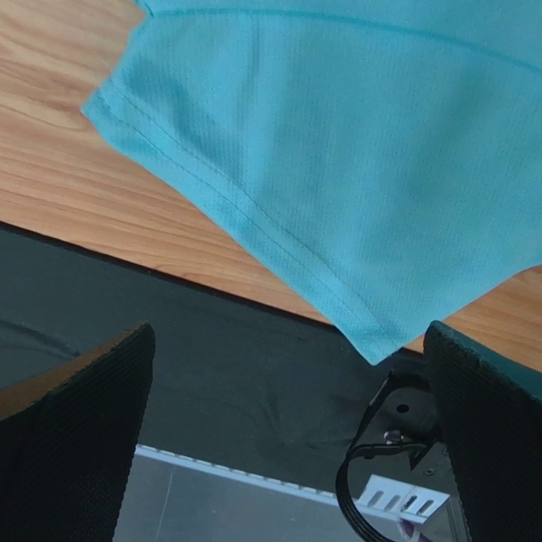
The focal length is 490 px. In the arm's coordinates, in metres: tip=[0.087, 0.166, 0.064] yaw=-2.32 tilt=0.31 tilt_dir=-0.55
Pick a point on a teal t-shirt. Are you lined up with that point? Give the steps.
Teal t-shirt: pixel (415, 144)
Where the gripper would land: (302, 237)
Error right in the image ≈ 0.041 m
Error up in the image ≈ 0.040 m
Image right, in the arm's axes = (cos(yaw), sin(yaw)) = (cos(-2.32), sin(-2.32)) = (-0.681, -0.732)
Image up, in the arm's axes = (-sin(yaw), cos(yaw)) = (0.732, -0.681)
Move = error right * image right + error up * image up = 0.041 * (-0.681, -0.732) + 0.040 * (0.732, -0.681) = (0.001, -0.057) m
Goal = tip + move = (0.087, 0.166) + (0.001, -0.057) = (0.088, 0.109) m
Distance to move = sqrt(0.001^2 + (-0.057)^2) = 0.057 m
Lined up (within 0.02 m)? 0.057 >= 0.02, so no
